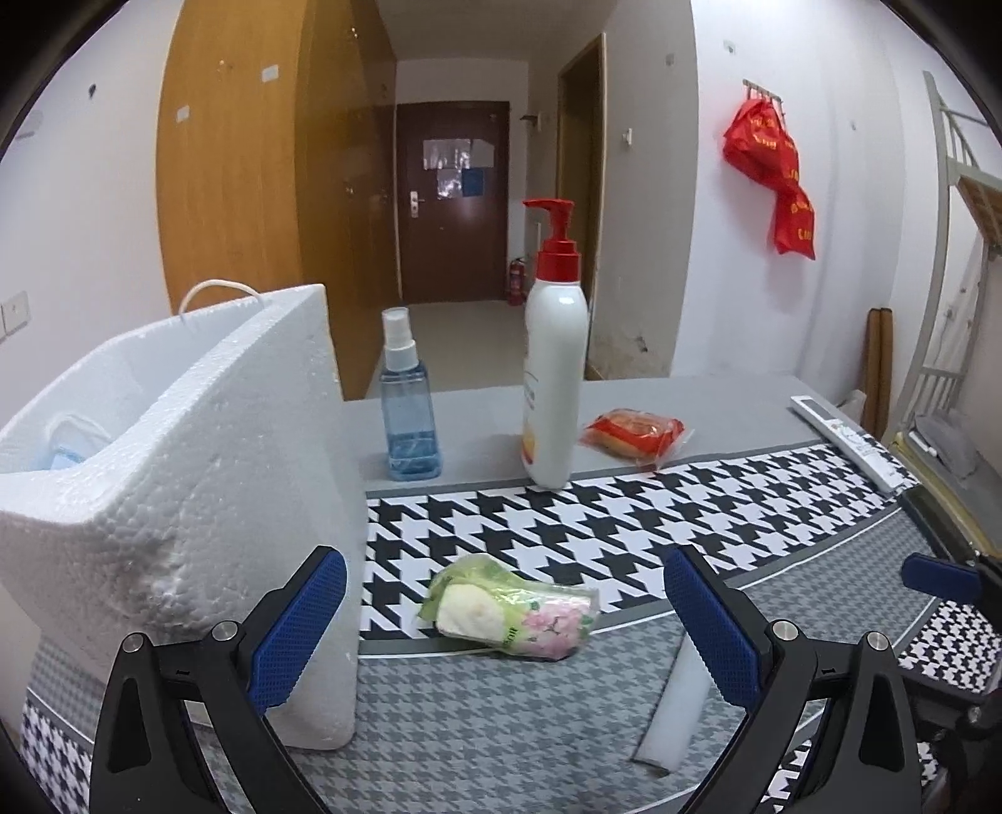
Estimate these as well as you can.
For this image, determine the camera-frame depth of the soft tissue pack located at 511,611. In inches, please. 6.7
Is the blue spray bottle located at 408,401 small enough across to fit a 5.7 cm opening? Yes
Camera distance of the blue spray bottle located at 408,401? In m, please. 0.263
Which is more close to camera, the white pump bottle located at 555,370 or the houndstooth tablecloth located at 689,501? white pump bottle
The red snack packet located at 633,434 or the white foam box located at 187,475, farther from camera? red snack packet
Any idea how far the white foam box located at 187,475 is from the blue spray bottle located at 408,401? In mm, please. 201
